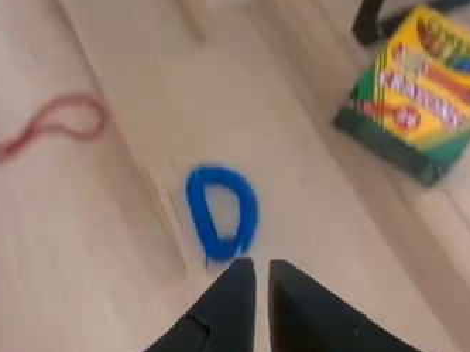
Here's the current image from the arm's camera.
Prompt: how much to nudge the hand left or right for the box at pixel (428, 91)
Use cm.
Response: 11.0 cm to the right

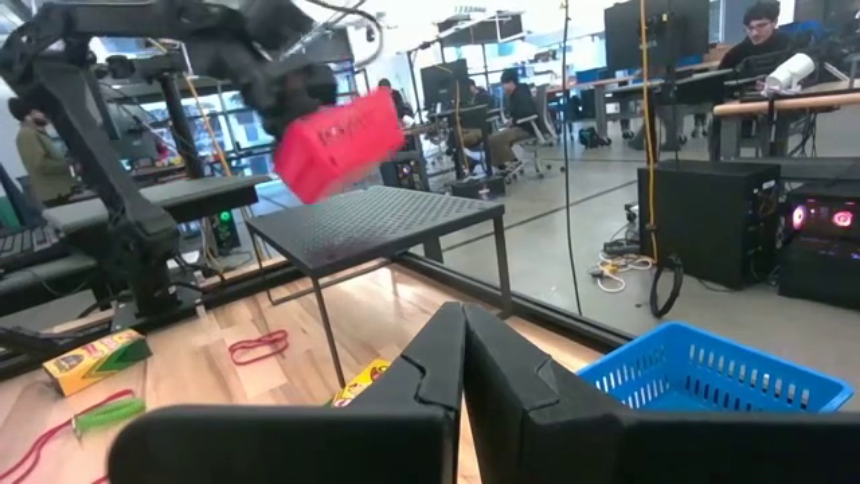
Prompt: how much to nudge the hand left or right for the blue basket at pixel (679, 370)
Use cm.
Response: 18.8 cm to the right

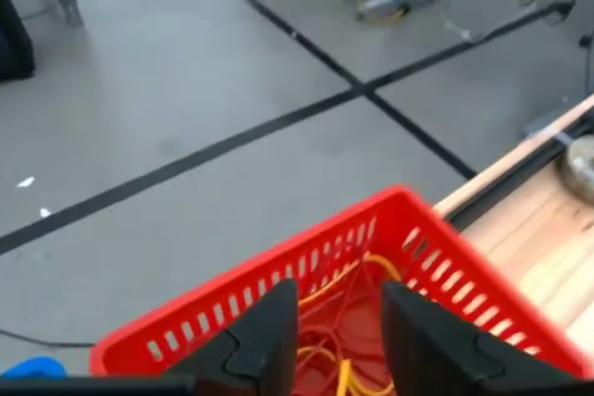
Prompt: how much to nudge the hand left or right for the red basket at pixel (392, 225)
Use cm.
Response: 3.3 cm to the right

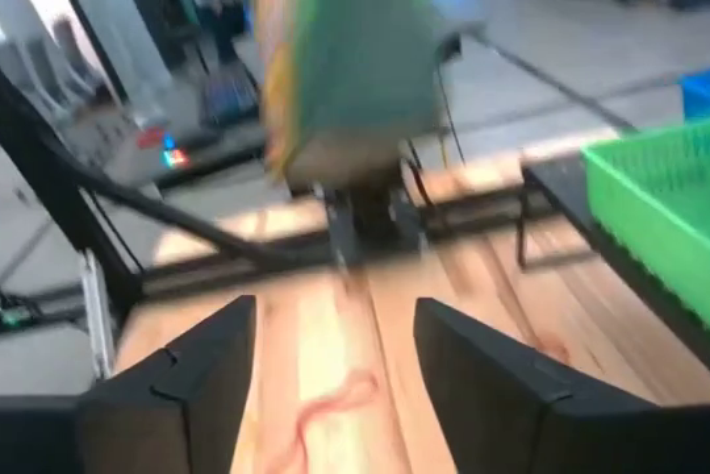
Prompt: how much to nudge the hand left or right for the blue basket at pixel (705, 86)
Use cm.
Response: 31.7 cm to the right

